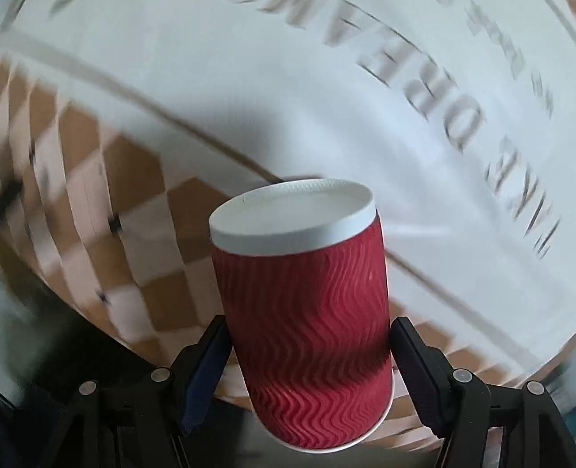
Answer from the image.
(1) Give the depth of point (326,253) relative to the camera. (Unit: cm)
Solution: 7.5 centimeters
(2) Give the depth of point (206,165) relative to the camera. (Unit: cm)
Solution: 12.5 centimeters
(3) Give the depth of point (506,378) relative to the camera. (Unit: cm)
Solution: 18.5 centimeters
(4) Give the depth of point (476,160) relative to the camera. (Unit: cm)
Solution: 11.0 centimeters
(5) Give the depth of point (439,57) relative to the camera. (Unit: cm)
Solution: 9.2 centimeters
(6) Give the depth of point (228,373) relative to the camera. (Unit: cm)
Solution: 19.3 centimeters
